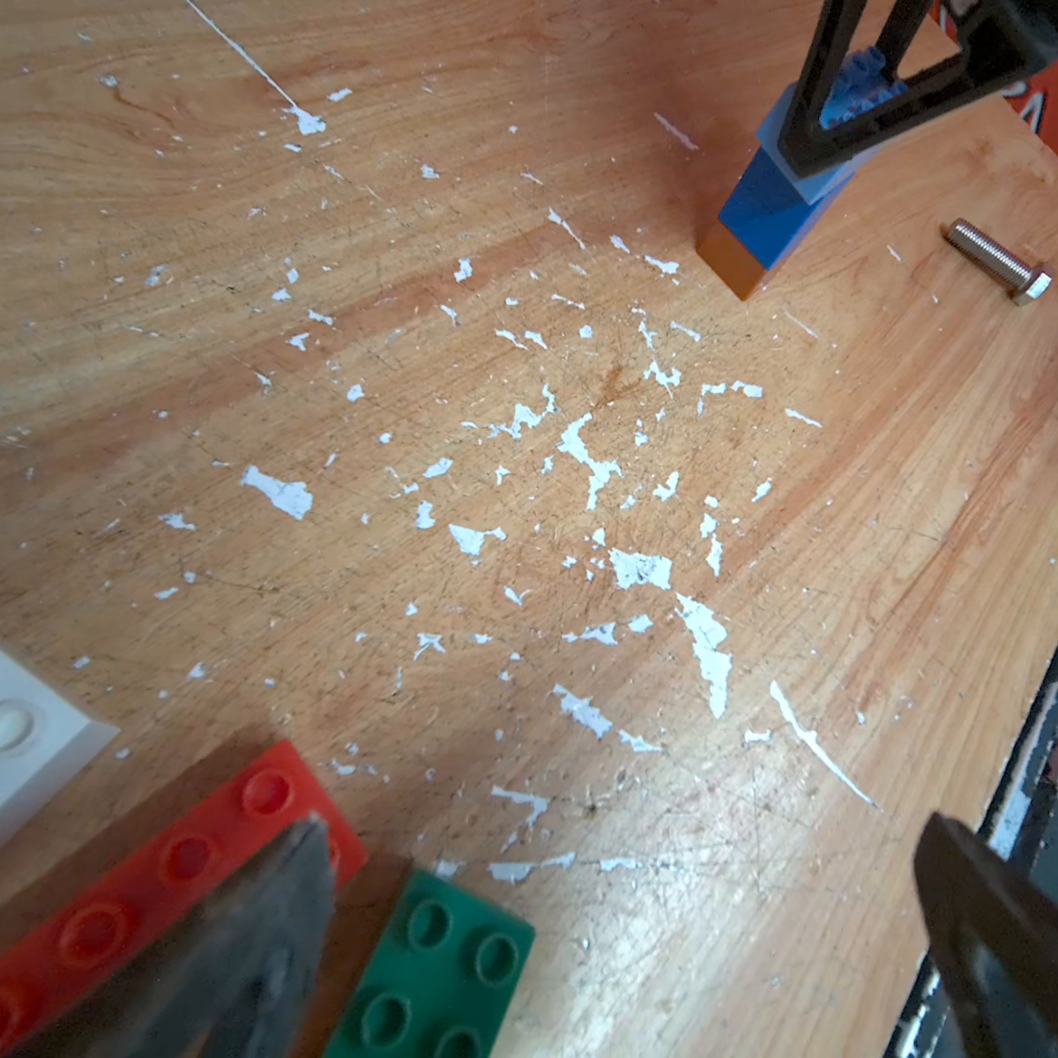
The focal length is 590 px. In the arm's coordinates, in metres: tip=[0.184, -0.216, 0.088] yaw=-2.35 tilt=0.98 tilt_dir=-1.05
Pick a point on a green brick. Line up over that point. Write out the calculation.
Green brick: pixel (433, 997)
Spot straight below the gripper: (512, 838)
Gap right in the image ≈ -0.019 m
Gap up in the image ≈ -0.028 m
Image right, in the arm's axes = (cos(yaw), sin(yaw)) = (cos(-2.35), sin(-2.35)) = (-0.703, -0.711)
Image up, in the arm's axes = (-sin(yaw), cos(yaw)) = (0.711, -0.703)
Move = gap right × image right + gap up × image up = -0.019 × (-0.703, -0.711) + (-0.028) × (0.711, -0.703) = (-0.007, 0.033) m
New position = tip + move = (0.184, -0.216) + (-0.007, 0.033) = (0.177, -0.183) m
Length of the move = √((-0.007)² + 0.033²) = 0.034 m
Lined up before the move (within 0.02 m)? 0.034 ≥ 0.02, so no
